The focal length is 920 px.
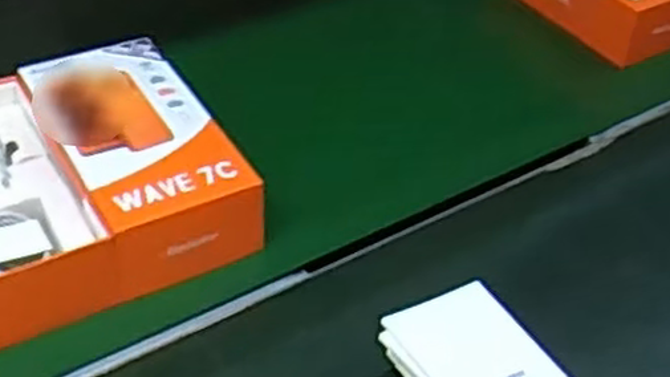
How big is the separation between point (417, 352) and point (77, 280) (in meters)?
0.20

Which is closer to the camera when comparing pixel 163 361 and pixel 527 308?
pixel 163 361

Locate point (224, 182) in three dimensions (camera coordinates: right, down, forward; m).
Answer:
(-0.064, -0.004, 0.542)

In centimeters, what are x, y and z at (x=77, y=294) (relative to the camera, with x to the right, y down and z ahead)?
(-14.3, 5.8, 52.1)

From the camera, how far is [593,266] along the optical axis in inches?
22.76

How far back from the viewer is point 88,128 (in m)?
0.58

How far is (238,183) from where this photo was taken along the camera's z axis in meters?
0.54

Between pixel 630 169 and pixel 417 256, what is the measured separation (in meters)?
0.18

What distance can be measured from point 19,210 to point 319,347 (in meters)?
0.20

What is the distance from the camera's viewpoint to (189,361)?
0.51 metres

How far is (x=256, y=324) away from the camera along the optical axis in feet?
1.71

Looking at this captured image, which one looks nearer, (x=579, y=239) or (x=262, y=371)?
(x=262, y=371)

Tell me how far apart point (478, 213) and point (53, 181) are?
0.27m

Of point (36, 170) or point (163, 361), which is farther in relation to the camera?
point (36, 170)

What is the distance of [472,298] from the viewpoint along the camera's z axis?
1.545 ft

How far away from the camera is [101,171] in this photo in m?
0.54

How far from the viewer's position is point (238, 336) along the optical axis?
20.32 inches

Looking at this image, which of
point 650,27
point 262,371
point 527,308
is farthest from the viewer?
point 650,27

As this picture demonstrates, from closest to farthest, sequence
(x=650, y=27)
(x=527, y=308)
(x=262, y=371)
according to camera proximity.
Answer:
1. (x=262, y=371)
2. (x=527, y=308)
3. (x=650, y=27)

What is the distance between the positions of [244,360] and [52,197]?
0.15 meters

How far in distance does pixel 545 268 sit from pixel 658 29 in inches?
10.33

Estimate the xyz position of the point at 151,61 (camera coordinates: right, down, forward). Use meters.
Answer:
(-0.124, -0.086, 0.630)

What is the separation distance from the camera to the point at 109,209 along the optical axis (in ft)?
1.69
